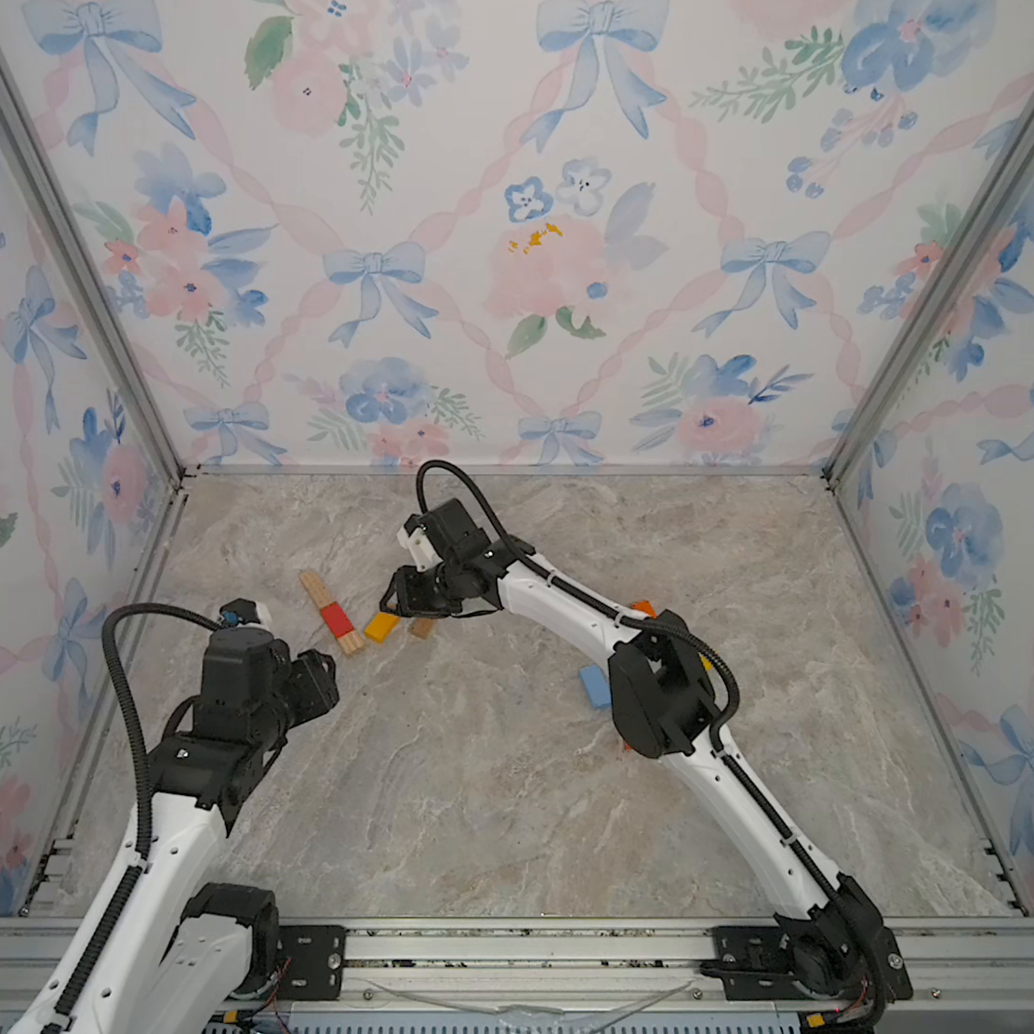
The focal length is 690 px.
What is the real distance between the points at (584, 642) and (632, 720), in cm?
9.1
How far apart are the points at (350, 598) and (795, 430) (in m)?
0.81
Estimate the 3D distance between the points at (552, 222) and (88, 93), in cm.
57.8
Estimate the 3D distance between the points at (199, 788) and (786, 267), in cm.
98.2
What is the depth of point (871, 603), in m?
1.07
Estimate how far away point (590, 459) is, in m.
1.26
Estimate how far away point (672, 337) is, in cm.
106.9
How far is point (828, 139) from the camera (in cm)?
85.3
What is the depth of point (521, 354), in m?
1.10
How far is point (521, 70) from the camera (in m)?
0.81
